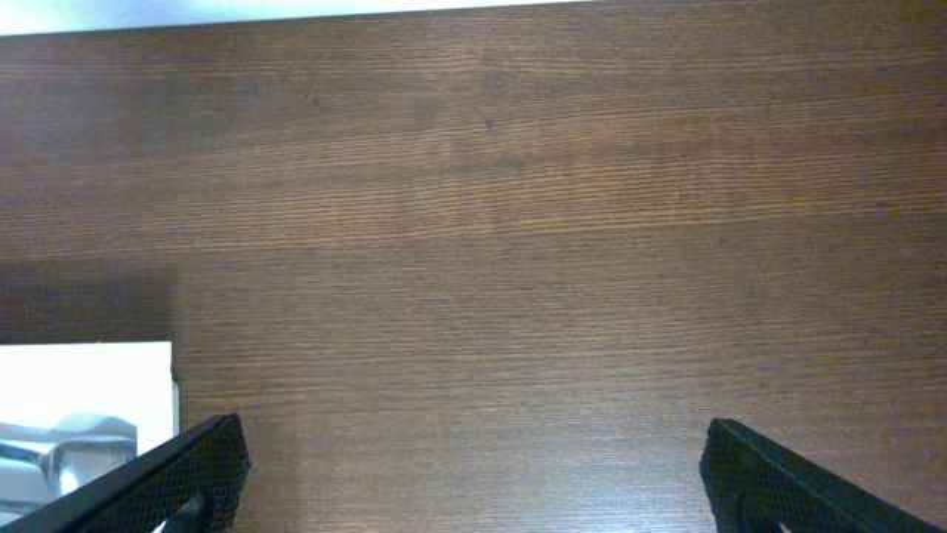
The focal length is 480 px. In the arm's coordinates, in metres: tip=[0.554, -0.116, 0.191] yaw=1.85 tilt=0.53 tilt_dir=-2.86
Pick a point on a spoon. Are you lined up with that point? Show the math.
Spoon: pixel (86, 456)
Going straight down, the gripper lands at: (471, 354)
Offset right in the image ≈ -0.227 m
Offset up in the image ≈ -0.061 m
Image right, in the arm's axes = (cos(yaw), sin(yaw)) = (cos(1.85), sin(1.85)) = (-0.276, 0.961)
Image up, in the arm's axes = (-sin(yaw), cos(yaw)) = (-0.961, -0.276)
Move = offset right × image right + offset up × image up = -0.227 × (-0.276, 0.961) + (-0.061) × (-0.961, -0.276) = (0.121, -0.201) m
New position = tip + move = (0.554, -0.116) + (0.121, -0.201) = (0.675, -0.317) m
Distance to move = √(0.121² + (-0.201)²) = 0.235 m
Lined up (within 0.02 m)? 0.235 ≥ 0.02, so no
